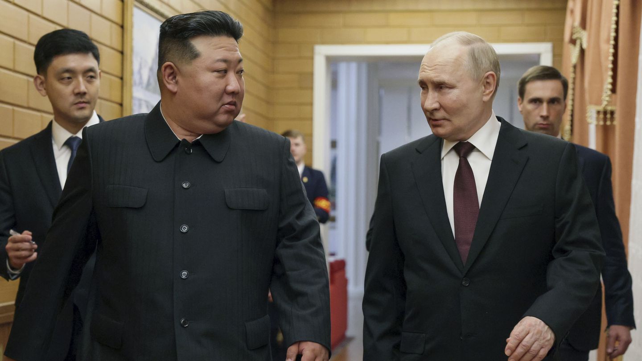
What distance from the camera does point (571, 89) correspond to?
19.1ft

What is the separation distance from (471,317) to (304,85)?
17.5 ft

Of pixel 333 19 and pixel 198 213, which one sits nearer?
pixel 198 213

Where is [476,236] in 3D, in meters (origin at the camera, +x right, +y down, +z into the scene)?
(0.39, 0.14, 1.97)

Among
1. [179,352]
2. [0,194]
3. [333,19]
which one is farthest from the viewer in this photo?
[333,19]

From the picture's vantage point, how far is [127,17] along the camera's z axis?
428cm

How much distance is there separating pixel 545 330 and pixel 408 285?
0.39 m

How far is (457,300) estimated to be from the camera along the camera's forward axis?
6.51ft

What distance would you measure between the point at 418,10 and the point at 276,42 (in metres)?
1.30

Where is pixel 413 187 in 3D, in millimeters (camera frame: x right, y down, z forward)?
(247, 20, 2104)

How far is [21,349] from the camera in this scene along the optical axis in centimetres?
199

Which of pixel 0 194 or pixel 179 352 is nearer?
pixel 179 352

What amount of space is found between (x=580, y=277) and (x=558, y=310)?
11 centimetres

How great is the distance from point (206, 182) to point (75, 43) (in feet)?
3.64

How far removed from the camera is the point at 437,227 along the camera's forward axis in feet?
6.63

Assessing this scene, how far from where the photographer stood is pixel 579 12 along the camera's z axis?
516cm

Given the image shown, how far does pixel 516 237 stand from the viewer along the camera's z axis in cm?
197

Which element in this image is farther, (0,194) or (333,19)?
(333,19)

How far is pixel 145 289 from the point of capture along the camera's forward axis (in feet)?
6.35

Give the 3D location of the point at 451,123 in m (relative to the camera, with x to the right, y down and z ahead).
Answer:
(0.34, -0.15, 2.04)

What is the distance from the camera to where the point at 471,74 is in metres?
2.05

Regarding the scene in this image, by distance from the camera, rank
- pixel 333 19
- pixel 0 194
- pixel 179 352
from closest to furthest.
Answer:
1. pixel 179 352
2. pixel 0 194
3. pixel 333 19

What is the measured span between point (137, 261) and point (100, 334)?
0.21 meters
